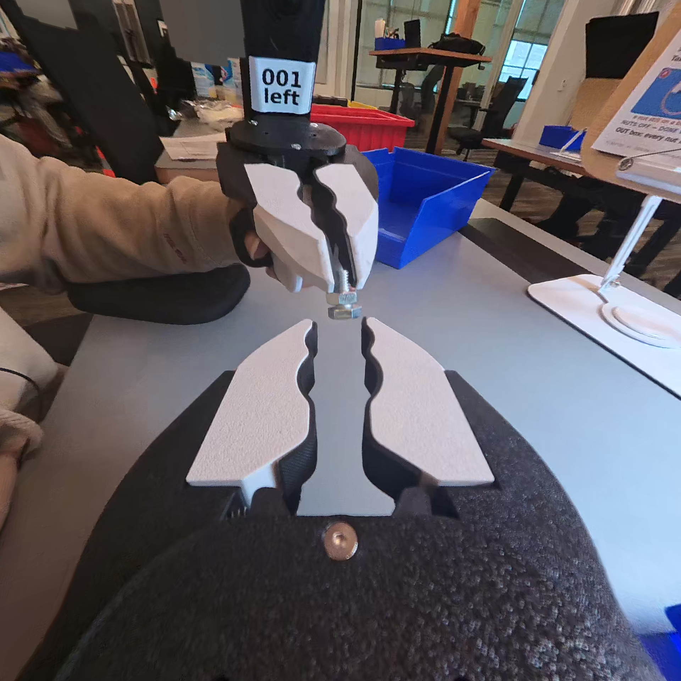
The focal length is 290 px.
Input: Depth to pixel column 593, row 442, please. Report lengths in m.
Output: Its depth is about 0.235 m.
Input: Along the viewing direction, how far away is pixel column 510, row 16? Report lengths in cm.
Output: Close to 412.8 cm.
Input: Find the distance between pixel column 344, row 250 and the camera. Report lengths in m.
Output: Close to 0.132 m.
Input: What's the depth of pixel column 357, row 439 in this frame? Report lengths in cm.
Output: Its depth is about 22.1 cm.
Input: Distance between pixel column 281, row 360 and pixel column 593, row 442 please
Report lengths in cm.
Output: Approximately 27.6 cm.
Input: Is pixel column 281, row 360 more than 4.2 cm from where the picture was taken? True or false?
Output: True
